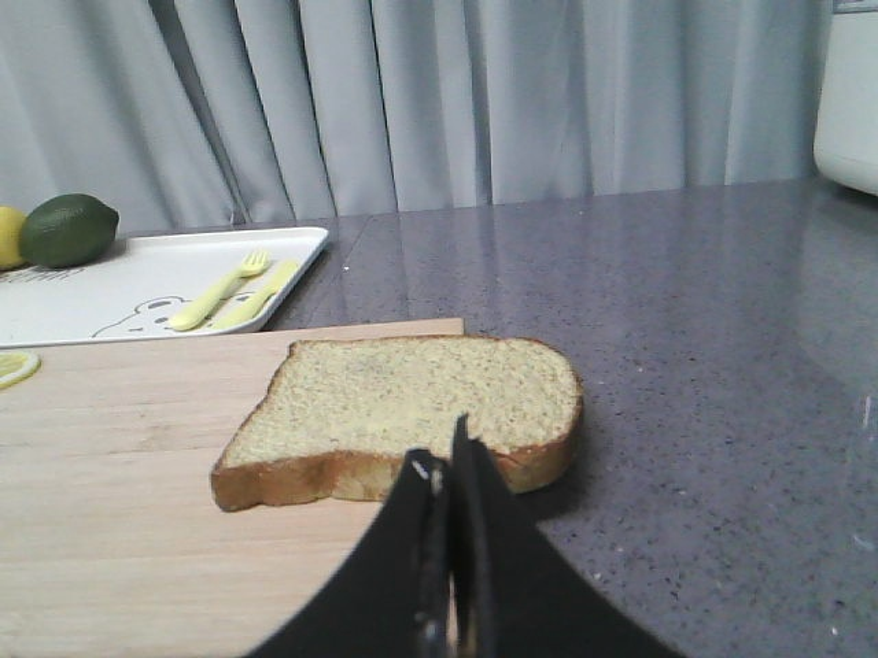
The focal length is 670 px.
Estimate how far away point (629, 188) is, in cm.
74.8
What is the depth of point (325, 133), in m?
0.748
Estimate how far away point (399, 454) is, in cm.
24.8
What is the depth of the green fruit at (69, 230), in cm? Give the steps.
True span ≈ 6.7 cm
Endpoints: (69, 195), (69, 266)
Span in pixels = 266 - 195 = 71 px
Depth = focal length * true span / span in pixels = 670 * 6.7 / 71 = 63.2 cm
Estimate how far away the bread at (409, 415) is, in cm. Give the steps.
True span ≈ 13.9 cm
Endpoints: (239, 427), (580, 405)
Span in pixels = sqrt((580 - 239)^2 + (427 - 405)^2) = 342 px
Depth = focal length * true span / span in pixels = 670 * 13.9 / 342 = 27.2 cm
